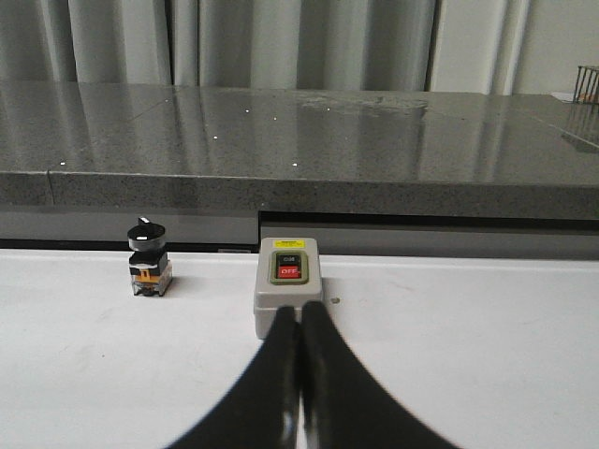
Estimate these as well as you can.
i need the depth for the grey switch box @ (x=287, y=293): The camera's distance to the grey switch box @ (x=287, y=293) comes out to 38.0 cm.
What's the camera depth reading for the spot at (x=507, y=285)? The z-distance from the camera to the spot at (x=507, y=285) is 48.7 cm.
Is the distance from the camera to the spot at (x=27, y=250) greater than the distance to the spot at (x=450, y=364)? Yep.
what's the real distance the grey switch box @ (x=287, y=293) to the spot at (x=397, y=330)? From the grey switch box @ (x=287, y=293) to the spot at (x=397, y=330) it is 11.1 cm.
